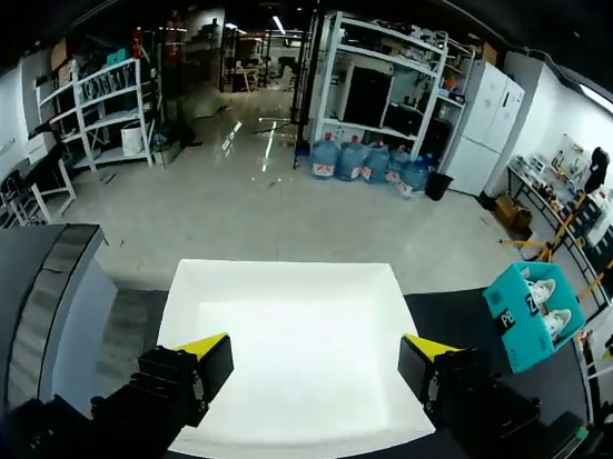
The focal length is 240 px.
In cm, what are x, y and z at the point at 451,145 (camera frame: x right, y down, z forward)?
(176.4, -109.2, 238.2)

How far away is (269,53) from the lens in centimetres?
458.9

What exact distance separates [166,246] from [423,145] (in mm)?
2845

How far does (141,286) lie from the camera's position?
4.130ft

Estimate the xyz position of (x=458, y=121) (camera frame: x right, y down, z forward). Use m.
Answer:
(1.799, -1.352, 2.179)

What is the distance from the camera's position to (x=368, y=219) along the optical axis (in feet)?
6.60

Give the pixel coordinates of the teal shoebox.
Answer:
(531, 316)

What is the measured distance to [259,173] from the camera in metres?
2.37

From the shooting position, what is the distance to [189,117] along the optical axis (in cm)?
370.0

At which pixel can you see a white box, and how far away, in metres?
(298, 349), 0.402 metres

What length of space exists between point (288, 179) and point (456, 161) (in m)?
2.10

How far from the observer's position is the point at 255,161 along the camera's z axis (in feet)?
8.39

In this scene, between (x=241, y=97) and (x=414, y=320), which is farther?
(x=241, y=97)

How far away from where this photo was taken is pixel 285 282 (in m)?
0.41

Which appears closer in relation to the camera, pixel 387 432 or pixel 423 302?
pixel 387 432

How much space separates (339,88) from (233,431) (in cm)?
274.2

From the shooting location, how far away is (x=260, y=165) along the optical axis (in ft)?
8.24

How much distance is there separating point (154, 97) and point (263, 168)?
5.382 feet
